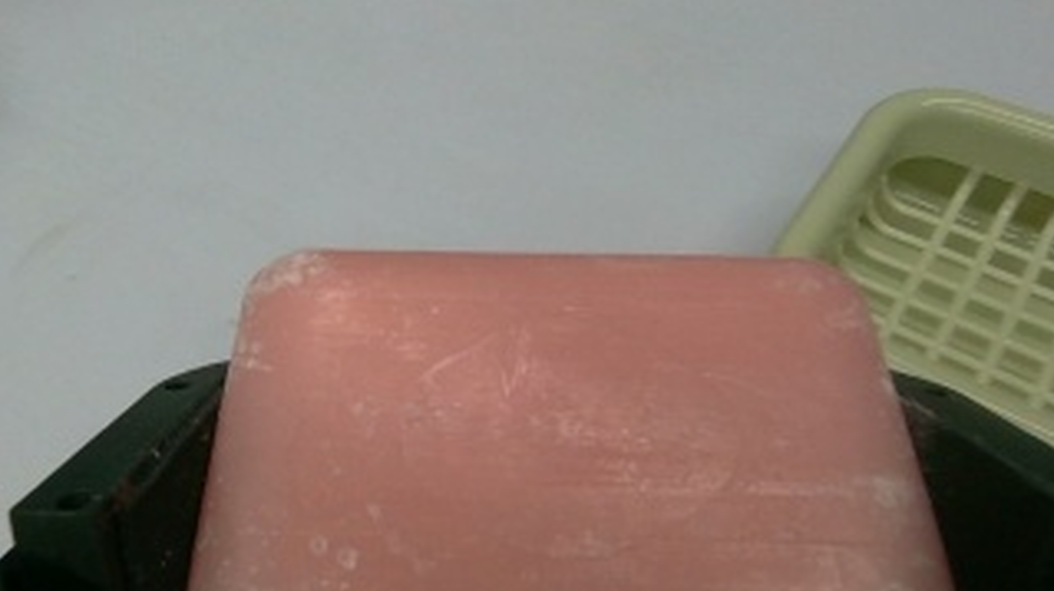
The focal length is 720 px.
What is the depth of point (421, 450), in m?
0.070
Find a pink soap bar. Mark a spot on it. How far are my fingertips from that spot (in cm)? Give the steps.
Where the fingertips would meet: at (541, 417), depth ≈ 11.2 cm
Pink soap bar: at (566, 503), depth ≈ 6.7 cm
Forward = object depth − fingertip depth = 6.7 − 11.2 = -4.5 cm
Right of the fingertips ≈ -0.1 cm
Down from the fingertips ≈ 0.5 cm
Straight-line distance = √(forward² + right² + down²) = √((-4.5)² + (-0.1)² + 0.5²) = 4.5 cm
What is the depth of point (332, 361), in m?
0.075
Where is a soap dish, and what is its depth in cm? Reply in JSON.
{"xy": [999, 219], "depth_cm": 16.1}
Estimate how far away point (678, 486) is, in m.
0.068
